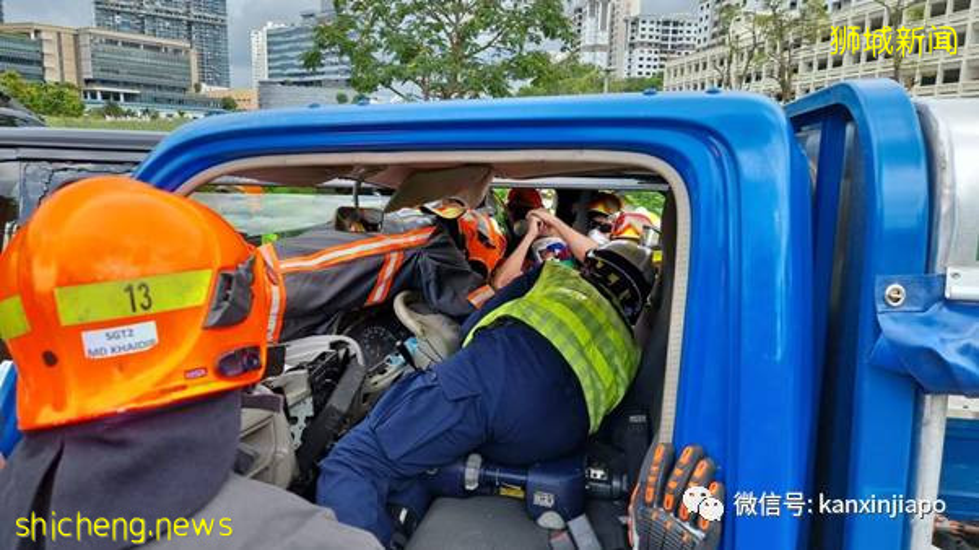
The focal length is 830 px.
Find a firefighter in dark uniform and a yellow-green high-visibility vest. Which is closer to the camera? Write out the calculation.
Firefighter in dark uniform: pixel (384, 269), depth ≈ 266.4 cm
Yellow-green high-visibility vest: pixel (578, 334), depth ≈ 189.8 cm
Compare the depths: 189.8 < 266.4
Closer: yellow-green high-visibility vest
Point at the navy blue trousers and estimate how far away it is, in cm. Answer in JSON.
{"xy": [454, 423], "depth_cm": 182.3}
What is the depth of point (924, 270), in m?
1.239
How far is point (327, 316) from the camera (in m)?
2.675
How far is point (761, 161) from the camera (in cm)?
130.5
